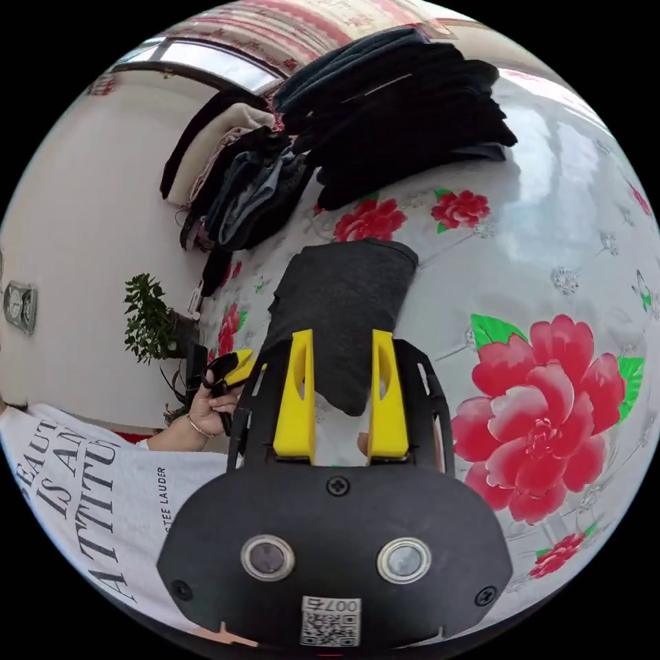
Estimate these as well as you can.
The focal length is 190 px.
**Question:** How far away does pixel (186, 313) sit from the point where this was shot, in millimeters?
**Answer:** 1179 mm

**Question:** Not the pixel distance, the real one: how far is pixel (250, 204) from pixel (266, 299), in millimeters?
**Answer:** 291 mm

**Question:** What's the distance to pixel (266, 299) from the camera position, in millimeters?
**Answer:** 510 mm

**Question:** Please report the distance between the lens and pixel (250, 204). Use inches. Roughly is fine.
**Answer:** 18 in

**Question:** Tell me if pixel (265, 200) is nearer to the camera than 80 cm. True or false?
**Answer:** true

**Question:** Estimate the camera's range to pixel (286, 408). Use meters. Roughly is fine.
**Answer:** 0.07 m

